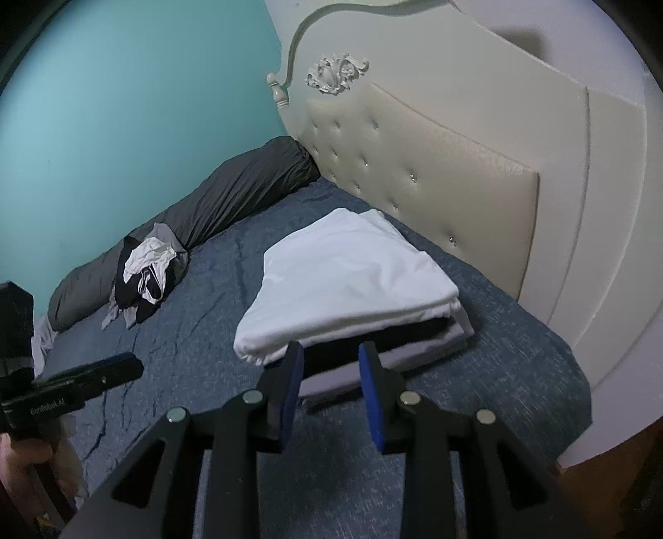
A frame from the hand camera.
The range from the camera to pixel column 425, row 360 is 28.0 centimetres.
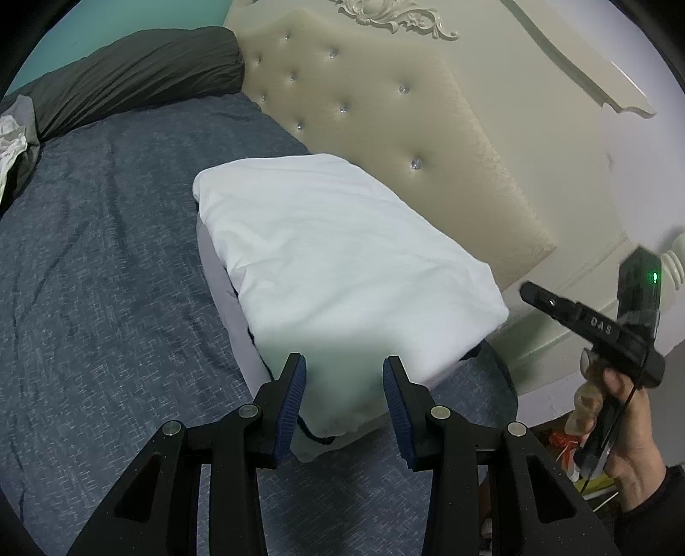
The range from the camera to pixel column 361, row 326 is 17.8 centimetres.
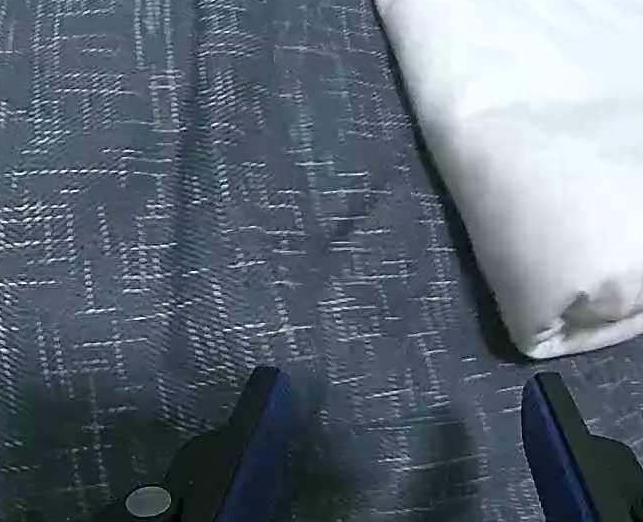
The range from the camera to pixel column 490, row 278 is 17.1 centimetres.
